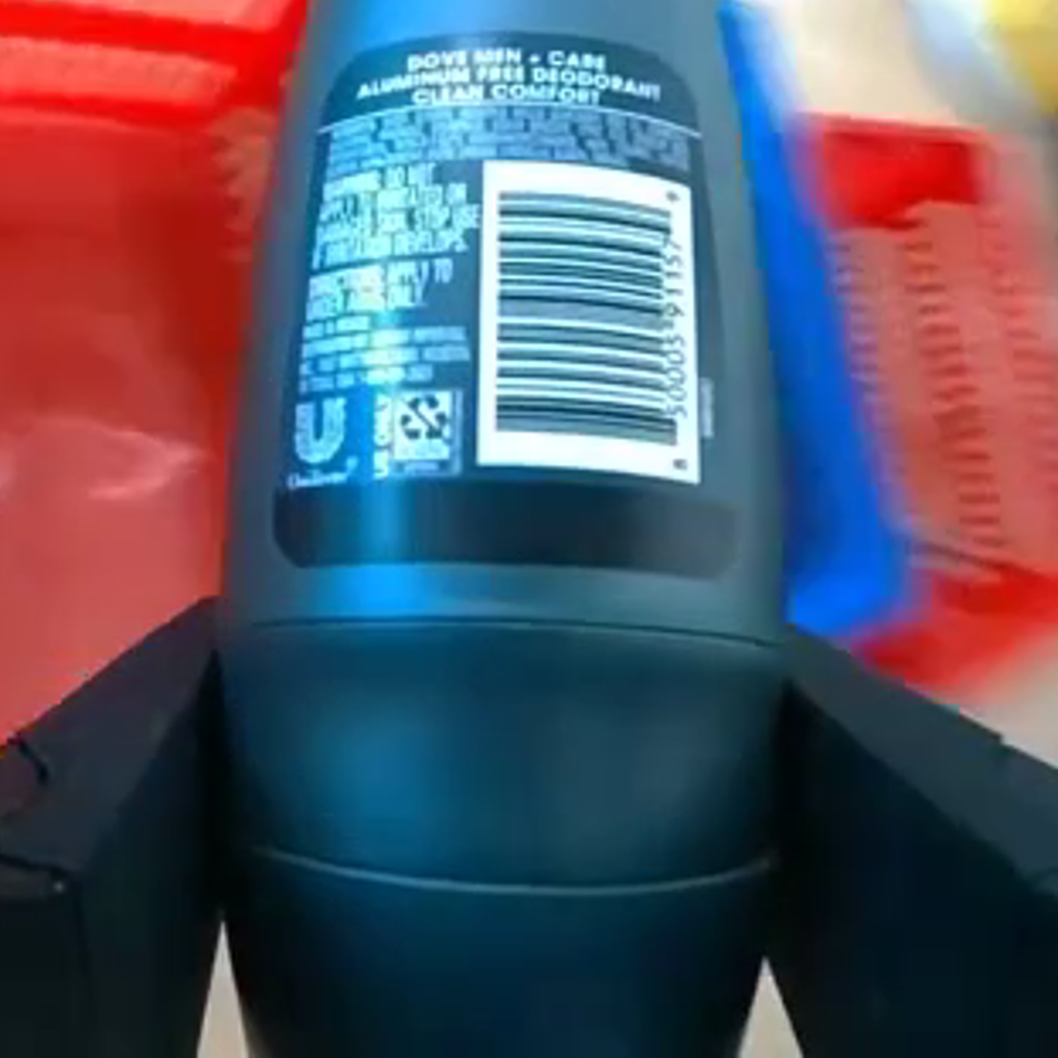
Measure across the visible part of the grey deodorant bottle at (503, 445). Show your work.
True span ~ 4.3 cm
Opposite edges: (236, 445), (773, 445)
Span in pixels = 773 - 236 = 537 px
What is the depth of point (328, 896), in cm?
7.7
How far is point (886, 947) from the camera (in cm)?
7.1
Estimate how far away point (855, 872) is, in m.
0.07
